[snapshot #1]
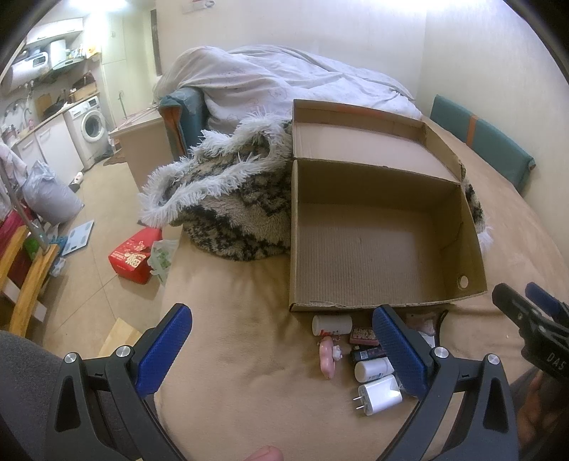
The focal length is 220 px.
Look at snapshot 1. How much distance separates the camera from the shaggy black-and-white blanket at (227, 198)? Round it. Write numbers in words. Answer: Thirty-two centimetres
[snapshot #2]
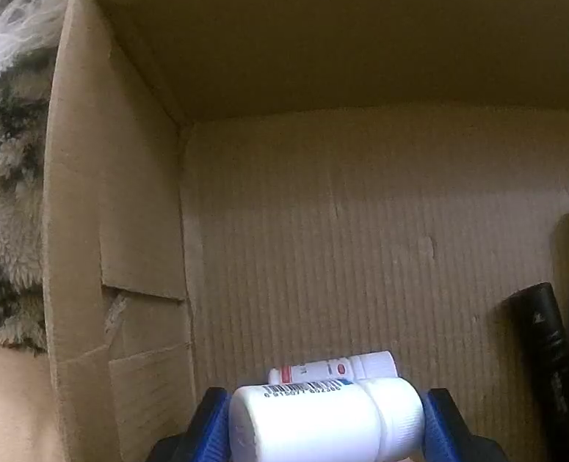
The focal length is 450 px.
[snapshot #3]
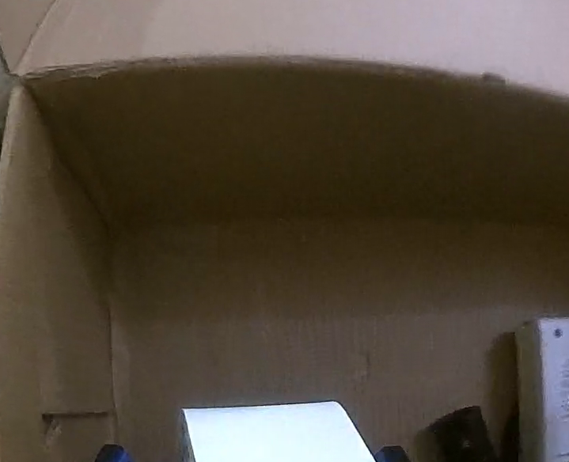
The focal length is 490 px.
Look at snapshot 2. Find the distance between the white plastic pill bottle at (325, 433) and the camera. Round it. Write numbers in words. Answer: Nine centimetres
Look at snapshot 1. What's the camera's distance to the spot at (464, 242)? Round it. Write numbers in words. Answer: Twenty-six centimetres
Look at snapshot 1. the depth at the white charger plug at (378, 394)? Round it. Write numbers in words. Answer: Nineteen centimetres
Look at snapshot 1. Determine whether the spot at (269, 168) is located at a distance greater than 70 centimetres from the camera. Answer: No
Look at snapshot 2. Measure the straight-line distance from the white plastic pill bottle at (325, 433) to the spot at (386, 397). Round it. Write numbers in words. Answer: Two centimetres
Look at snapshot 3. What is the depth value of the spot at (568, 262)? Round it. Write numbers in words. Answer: Twenty-three centimetres
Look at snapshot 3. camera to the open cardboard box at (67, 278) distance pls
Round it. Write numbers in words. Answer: Fourteen centimetres
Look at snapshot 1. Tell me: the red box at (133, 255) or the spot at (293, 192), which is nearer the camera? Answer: The spot at (293, 192)
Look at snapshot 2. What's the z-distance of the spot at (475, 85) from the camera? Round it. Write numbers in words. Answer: Eighteen centimetres
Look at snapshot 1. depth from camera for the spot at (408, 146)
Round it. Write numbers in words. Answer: Thirty-four centimetres
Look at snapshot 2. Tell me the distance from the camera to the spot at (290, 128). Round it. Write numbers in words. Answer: Twenty centimetres
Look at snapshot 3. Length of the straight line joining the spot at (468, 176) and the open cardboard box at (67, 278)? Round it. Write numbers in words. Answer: Fifteen centimetres
